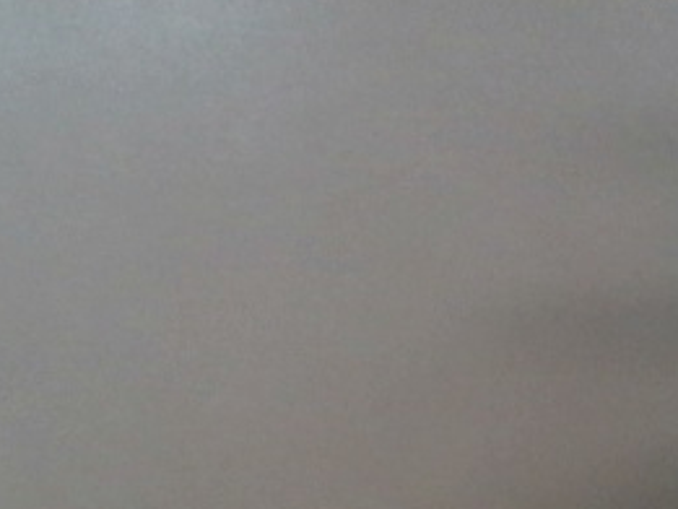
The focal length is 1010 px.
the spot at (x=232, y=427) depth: 58.6 centimeters
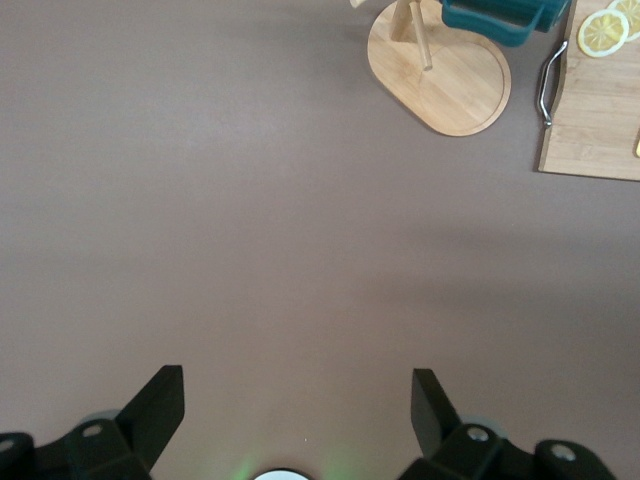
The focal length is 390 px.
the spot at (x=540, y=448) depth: 9.9 centimeters
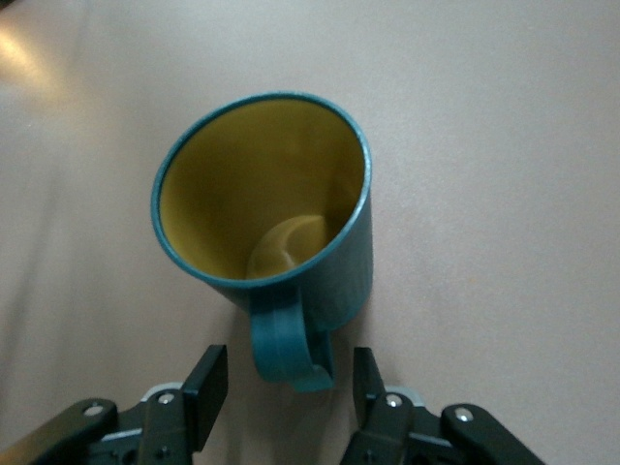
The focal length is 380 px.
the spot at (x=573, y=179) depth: 21.6 centimeters
